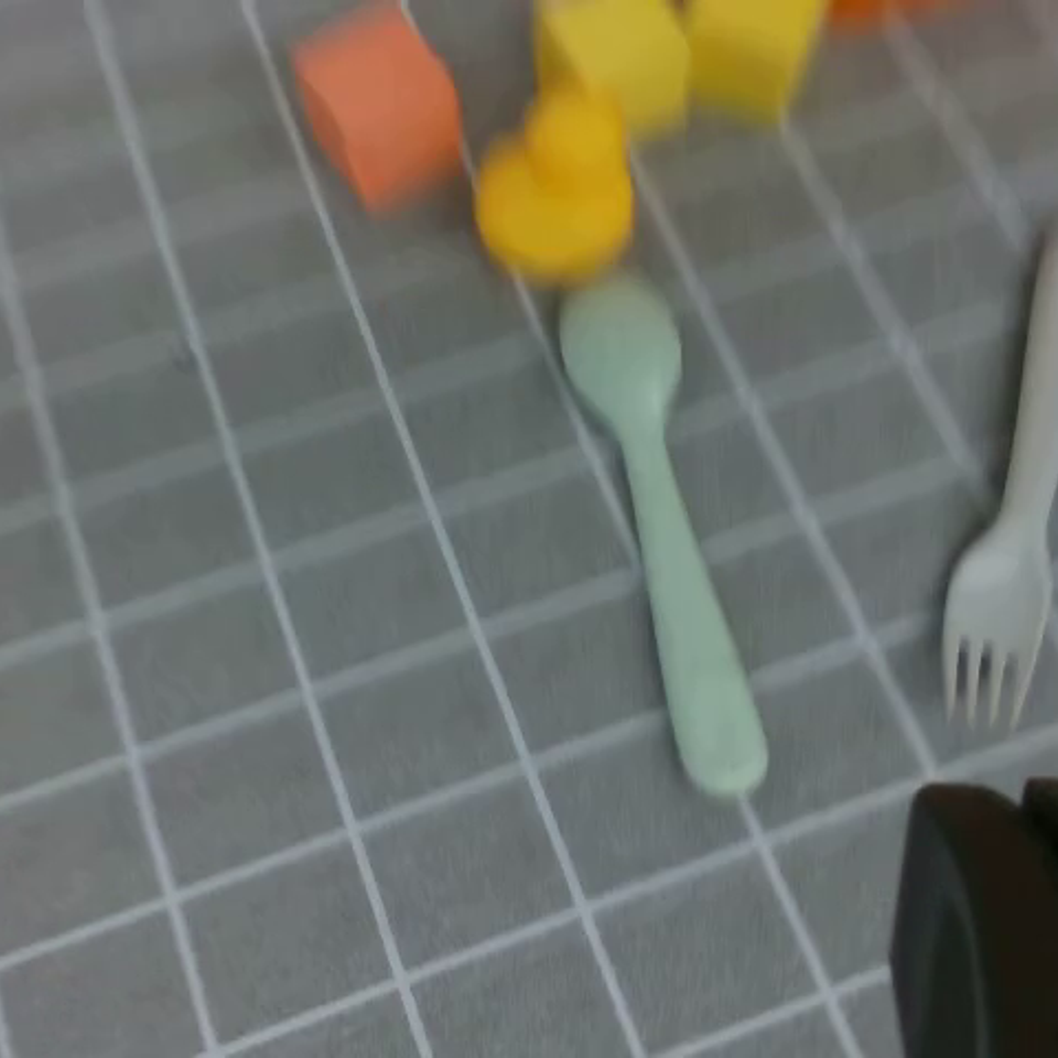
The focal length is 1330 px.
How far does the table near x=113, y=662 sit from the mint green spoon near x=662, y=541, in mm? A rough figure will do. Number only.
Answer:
161
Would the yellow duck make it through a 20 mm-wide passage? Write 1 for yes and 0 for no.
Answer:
0
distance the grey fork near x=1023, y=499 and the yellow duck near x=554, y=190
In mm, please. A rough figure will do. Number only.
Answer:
165
